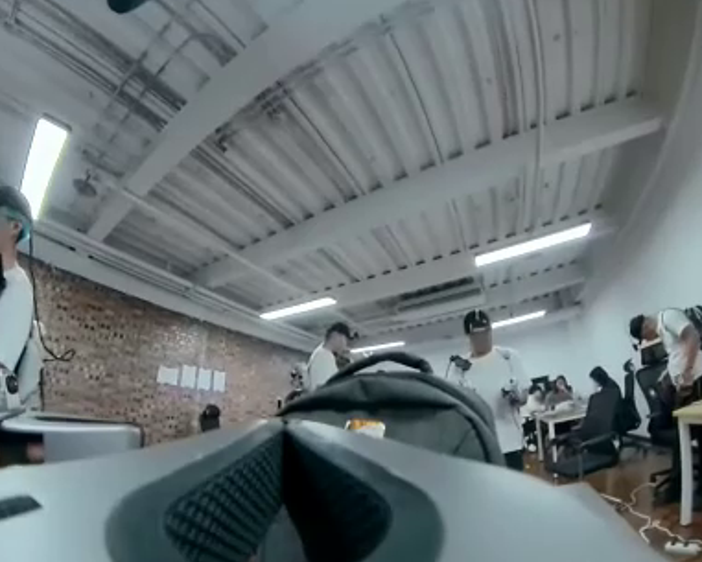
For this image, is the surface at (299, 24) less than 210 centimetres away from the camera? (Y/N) Y
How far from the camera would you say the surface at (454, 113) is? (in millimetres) 1960 millimetres
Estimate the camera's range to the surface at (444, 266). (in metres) 3.878 metres
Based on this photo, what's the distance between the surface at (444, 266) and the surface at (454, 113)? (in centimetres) 223.7 centimetres
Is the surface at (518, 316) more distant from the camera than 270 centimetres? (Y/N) Y
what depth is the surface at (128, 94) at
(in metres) 1.326 metres
